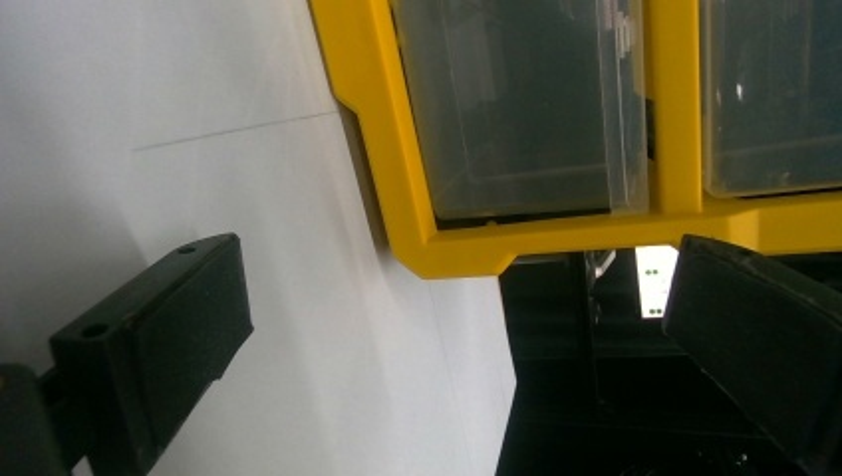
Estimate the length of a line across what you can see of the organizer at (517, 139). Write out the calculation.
Real size ≈ 7.7 cm
Opposite edges: (414, 113), (644, 104)
Size in pixels = √((644 - 414)² + (113 - 104)²) = 230 px
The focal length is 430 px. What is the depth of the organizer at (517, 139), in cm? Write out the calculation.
Distance = focal length × real size / size in pixels = 430 × 7.7 / 230 = 14.4 cm
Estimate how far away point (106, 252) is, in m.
0.08
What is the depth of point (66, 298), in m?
0.08
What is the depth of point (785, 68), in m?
0.12
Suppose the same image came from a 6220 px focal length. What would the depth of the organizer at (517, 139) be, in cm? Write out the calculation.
Distance = focal length × real size / size in pixels = 6220 × 7.7 / 230 = 208.2 cm
